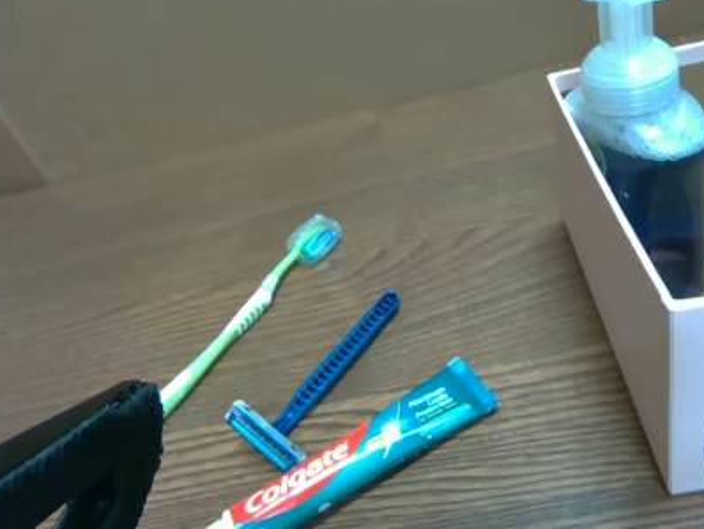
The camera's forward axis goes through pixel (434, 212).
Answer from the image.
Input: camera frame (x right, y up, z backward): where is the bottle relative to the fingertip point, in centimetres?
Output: 9.0, 7.4, -15.1
